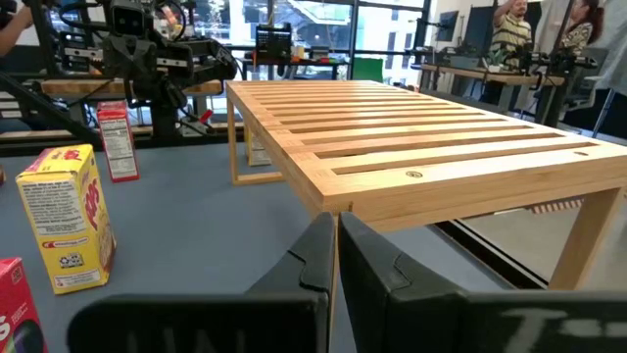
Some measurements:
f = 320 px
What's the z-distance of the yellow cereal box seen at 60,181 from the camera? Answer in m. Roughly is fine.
Depth: 0.26 m.
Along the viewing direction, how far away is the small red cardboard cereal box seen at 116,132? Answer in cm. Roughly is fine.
Its depth is about 51 cm.
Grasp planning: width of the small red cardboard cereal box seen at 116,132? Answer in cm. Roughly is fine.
Looks like 4 cm.
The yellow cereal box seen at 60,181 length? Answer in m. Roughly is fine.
Estimated 0.14 m.
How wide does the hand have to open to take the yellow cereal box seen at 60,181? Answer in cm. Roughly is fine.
Something like 7 cm.
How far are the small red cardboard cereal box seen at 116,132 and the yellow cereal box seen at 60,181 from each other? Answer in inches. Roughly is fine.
Straight line: 11 in.
